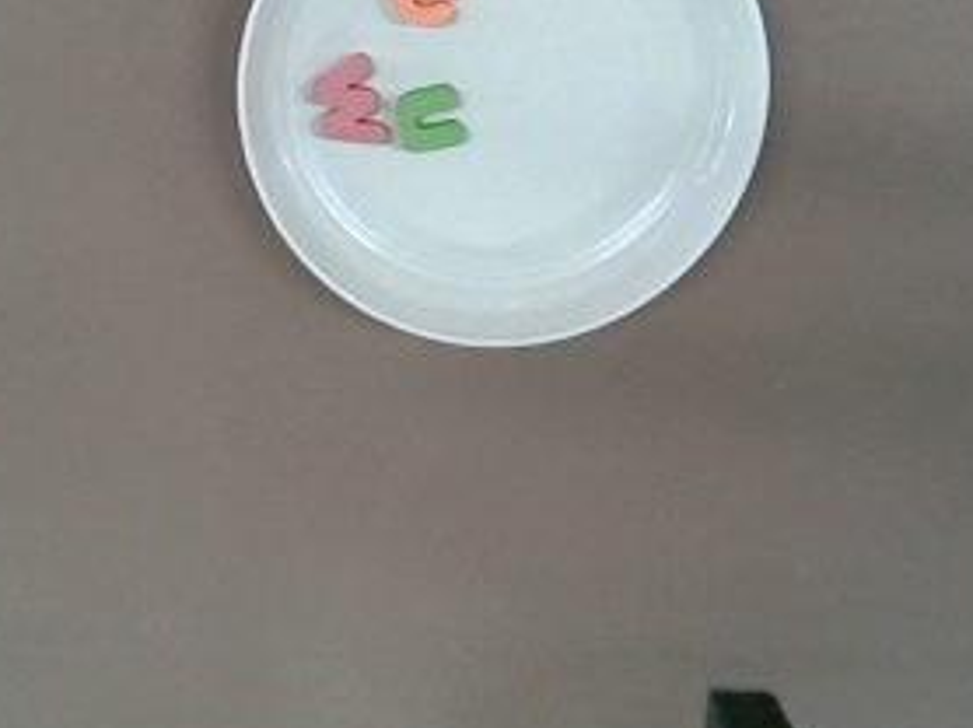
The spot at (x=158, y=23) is 0 millimetres above the table.
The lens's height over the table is 519 millimetres.
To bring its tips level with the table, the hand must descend 381 millimetres.
